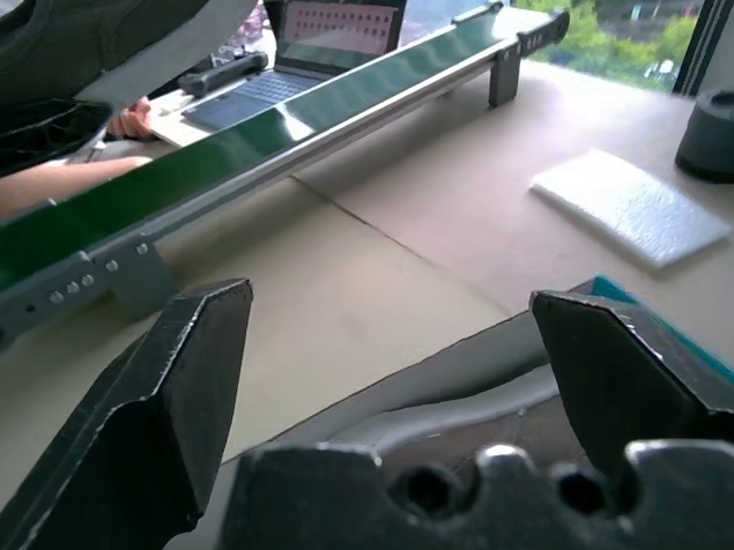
The surface at [365, 183] is how far from the camera (m)? Leave out the unit.
Answer: 0.442
Find the depth of the surface at [340, 197]. Answer in m. Leave out the unit.
Answer: 0.429
How far is the surface at [22, 270] from me, looking through this camera (m)? Leave out the unit.
Answer: 0.273
Which sits further from the lens, the surface at [525, 161] or the surface at [541, 88]?
Answer: surface at [541, 88]
distance camera the surface at [521, 254]
Answer in m. Leave out the unit.
Answer: 0.343
In this image, is the surface at [539, 243] over 0.2 m away from the camera?
Answer: Yes.
